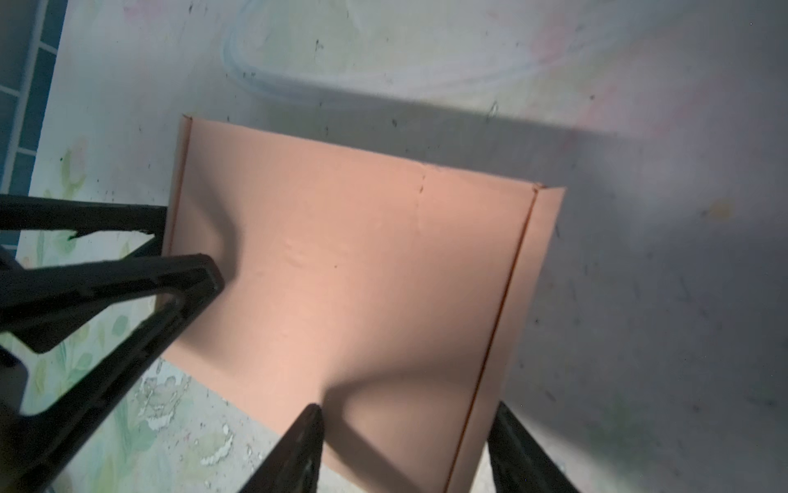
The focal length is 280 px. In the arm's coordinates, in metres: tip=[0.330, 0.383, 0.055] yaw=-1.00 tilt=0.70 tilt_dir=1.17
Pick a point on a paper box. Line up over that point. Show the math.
Paper box: pixel (379, 257)
Spot straight below the gripper: (397, 417)
Gap right in the image ≈ -0.002 m
Gap up in the image ≈ 0.050 m
Image right, in the arm's axes = (cos(yaw), sin(yaw)) = (cos(-1.00), sin(-1.00)) = (0.540, -0.841)
Image up, in the arm's axes = (-sin(yaw), cos(yaw)) = (0.841, 0.540)
Move = gap right × image right + gap up × image up = -0.002 × (0.540, -0.841) + 0.050 × (0.841, 0.540) = (0.041, 0.029) m
New position = tip + move = (0.330, 0.383) + (0.041, 0.029) = (0.371, 0.412) m
Distance to move = √(0.041² + 0.029²) = 0.050 m
Lined up before moving (within 0.02 m)? 0.050 ≥ 0.02, so no
